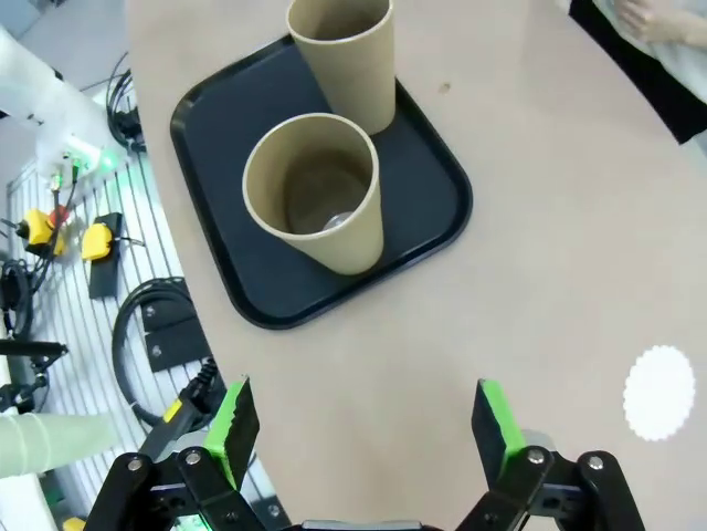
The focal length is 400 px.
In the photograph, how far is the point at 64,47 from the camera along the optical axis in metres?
1.830

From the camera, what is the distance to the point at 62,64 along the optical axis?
178.2 centimetres

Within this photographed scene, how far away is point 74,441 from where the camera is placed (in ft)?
1.460

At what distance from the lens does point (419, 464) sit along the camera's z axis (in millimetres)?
339

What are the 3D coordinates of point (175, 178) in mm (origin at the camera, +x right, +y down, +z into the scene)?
(-218, -115, 438)

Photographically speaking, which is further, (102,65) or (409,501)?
(102,65)

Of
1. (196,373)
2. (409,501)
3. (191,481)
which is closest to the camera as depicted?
(191,481)

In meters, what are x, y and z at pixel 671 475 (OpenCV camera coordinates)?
(0.336, 0.214, 0.288)

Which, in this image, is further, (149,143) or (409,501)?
(149,143)

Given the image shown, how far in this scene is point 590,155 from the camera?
14.45 inches

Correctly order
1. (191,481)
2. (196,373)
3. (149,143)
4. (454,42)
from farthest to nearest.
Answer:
(196,373) → (149,143) → (454,42) → (191,481)

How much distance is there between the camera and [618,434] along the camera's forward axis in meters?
0.311

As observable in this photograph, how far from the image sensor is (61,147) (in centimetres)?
55.5

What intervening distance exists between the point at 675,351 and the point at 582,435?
0.137m

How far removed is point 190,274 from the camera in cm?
41.0

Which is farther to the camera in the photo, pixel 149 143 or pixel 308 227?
pixel 149 143

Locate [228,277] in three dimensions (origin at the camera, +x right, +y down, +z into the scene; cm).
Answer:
(-12.9, 0.3, 39.0)

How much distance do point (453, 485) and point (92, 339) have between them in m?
0.610

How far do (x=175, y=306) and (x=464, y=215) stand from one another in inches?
16.77

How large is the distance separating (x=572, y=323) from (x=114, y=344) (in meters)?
0.643

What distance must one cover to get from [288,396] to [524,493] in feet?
1.047

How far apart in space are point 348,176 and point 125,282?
46.4 cm

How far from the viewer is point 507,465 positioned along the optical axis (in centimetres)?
8.7
